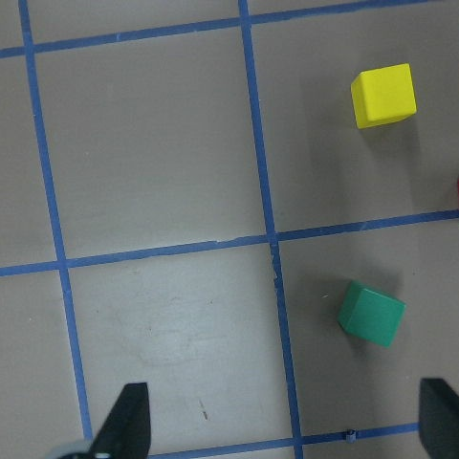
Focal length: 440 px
to reach the yellow cube located at (382, 91) the gripper should move how much each direction in its frame
a) right 12.1 centimetres; down 16.4 centimetres; forward 30.4 centimetres b) left 12.1 centimetres; up 16.4 centimetres; forward 30.4 centimetres c) right 12.1 centimetres; up 16.4 centimetres; forward 30.4 centimetres d) left 12.1 centimetres; down 16.4 centimetres; forward 30.4 centimetres
c
To get my fingers lined up with the green cube located at (370, 315), which way and how far do I move sideways?
a) left 11.3 centimetres b) right 11.3 centimetres
b
Estimate the distance between the camera and the green cube located at (370, 315).
a) 45.5 centimetres b) 15.3 centimetres c) 26.4 centimetres
a
